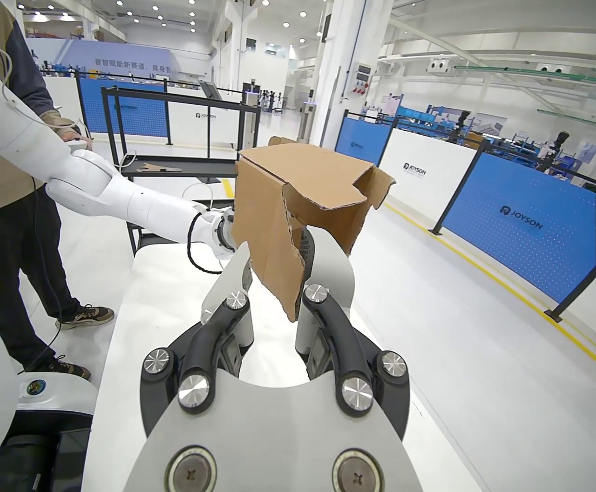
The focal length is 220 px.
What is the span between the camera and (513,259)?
6.558 ft

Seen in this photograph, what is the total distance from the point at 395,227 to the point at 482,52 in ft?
13.406

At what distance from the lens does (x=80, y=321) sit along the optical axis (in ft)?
3.517

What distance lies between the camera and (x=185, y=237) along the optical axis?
1.406 ft

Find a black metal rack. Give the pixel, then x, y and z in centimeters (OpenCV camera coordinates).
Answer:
(205, 167), at (-50.6, -44.8, 140.0)

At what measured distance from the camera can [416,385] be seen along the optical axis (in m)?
1.154

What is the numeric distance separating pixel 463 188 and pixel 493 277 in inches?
37.25

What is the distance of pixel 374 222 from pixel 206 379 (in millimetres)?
2823

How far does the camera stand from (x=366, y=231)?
95.92 inches

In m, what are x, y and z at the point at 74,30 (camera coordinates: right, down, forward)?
(-3.677, -3.681, 3.541)

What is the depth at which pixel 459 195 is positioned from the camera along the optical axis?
2376mm

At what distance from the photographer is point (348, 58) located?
9.521 ft

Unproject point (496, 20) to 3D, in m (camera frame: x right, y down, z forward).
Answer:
(3.432, -3.596, 3.166)

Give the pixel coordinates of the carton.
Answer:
(299, 195)

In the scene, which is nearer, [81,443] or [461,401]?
[81,443]

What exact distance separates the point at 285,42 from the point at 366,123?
2720mm

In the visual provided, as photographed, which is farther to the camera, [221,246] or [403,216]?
[403,216]

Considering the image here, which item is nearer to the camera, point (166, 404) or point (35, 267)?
point (166, 404)

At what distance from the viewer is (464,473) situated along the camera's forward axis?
346mm
